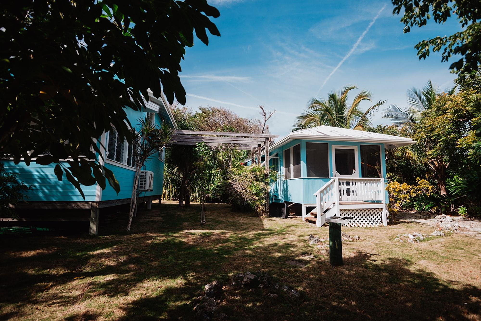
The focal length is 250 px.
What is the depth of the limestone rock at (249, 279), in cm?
350.2
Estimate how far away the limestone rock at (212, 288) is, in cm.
325.2
